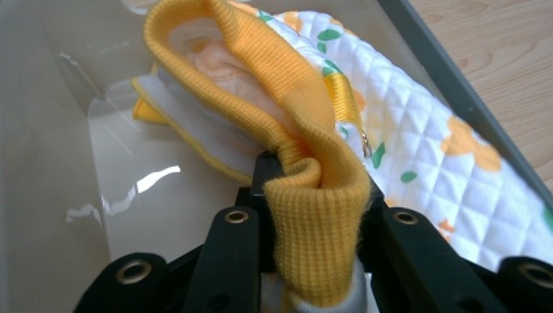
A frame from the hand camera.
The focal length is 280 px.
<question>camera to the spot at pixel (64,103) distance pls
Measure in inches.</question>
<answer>6.3 inches.</answer>
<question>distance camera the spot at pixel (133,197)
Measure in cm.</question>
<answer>16.9 centimeters.</answer>
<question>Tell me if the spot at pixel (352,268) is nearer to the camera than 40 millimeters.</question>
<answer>No.</answer>
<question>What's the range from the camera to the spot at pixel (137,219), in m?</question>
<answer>0.164 meters.</answer>
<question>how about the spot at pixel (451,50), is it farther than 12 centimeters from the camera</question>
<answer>Yes.</answer>
